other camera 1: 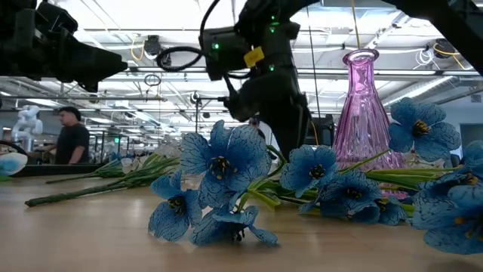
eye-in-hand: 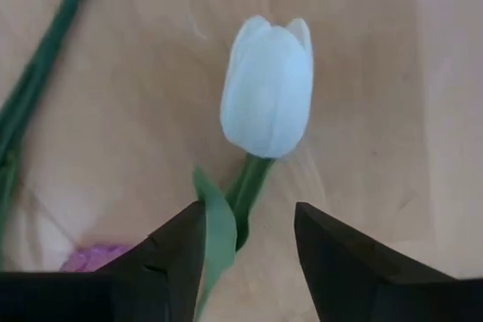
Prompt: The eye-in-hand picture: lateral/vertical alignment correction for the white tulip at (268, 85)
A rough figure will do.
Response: right: 0 cm, up: 5 cm

